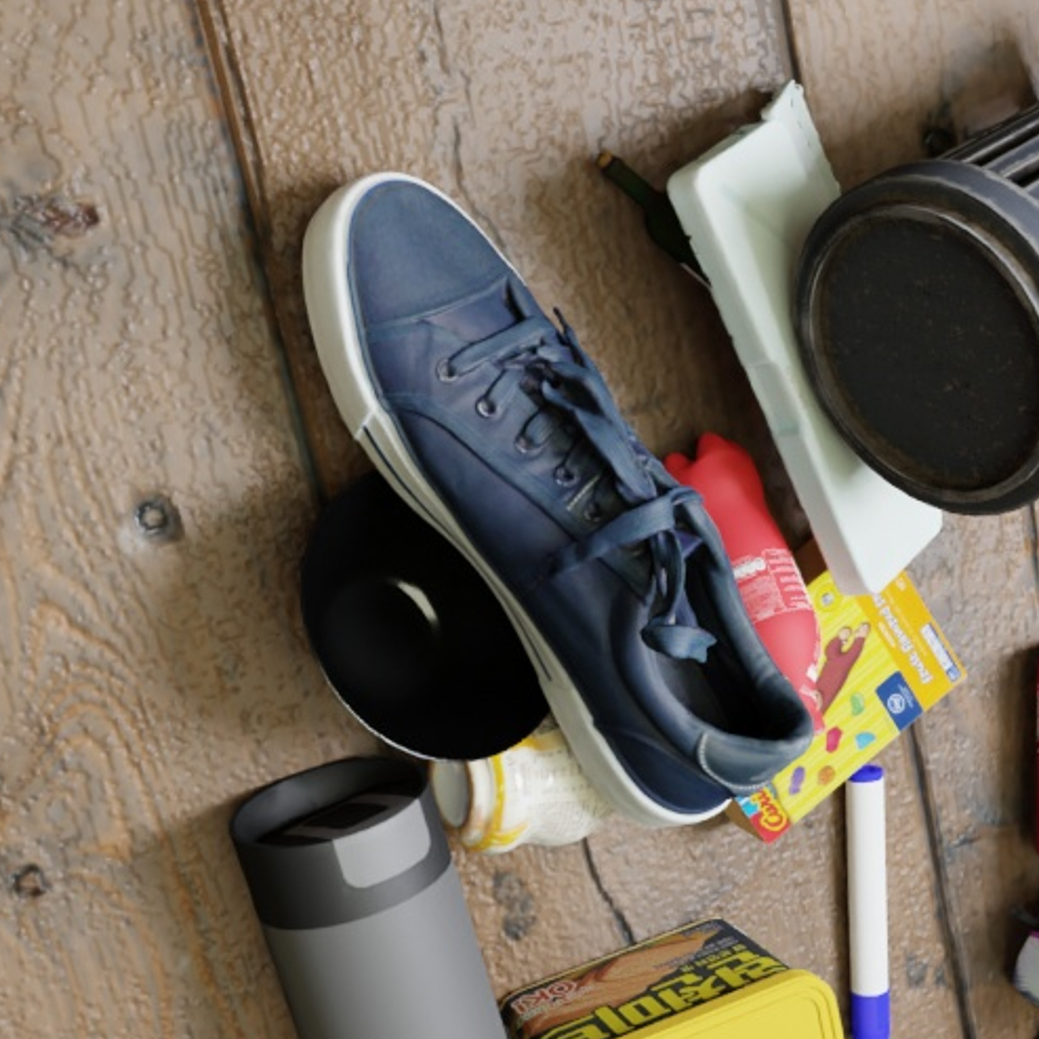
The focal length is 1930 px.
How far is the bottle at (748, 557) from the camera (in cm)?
84.1
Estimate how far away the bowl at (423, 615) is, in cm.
79.4
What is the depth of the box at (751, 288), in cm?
83.4
